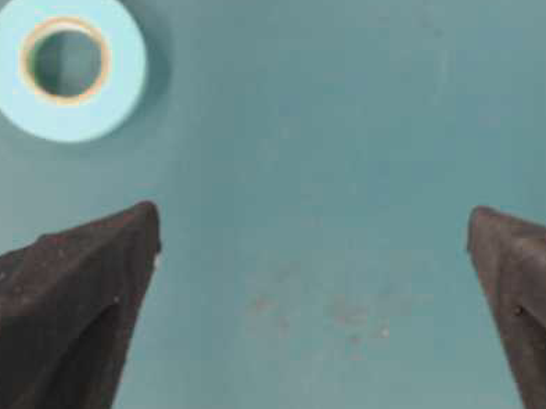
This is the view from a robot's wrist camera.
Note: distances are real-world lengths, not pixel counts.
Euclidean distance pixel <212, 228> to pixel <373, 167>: 6.1 cm
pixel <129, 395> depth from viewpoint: 31.5 cm
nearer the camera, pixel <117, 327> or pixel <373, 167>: pixel <117, 327>
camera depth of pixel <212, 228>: 31.6 cm
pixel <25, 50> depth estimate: 30.3 cm
